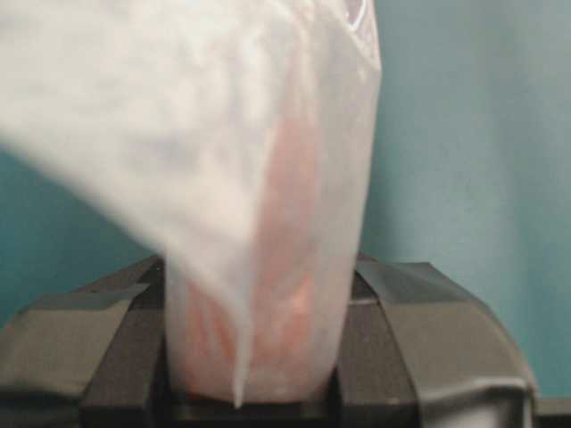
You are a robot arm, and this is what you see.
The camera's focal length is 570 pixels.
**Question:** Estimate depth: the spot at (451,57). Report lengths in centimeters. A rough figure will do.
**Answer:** The depth is 17 centimeters.

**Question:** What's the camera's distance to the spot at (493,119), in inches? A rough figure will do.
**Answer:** It's about 6 inches away.

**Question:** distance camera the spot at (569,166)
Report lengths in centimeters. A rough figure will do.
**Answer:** It's roughly 16 centimeters from the lens.

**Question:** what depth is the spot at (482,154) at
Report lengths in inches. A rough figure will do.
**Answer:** That's 6 inches.

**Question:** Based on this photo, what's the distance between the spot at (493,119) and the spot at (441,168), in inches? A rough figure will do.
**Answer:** About 1 inch apart.

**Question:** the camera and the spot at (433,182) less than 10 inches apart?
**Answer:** Yes.

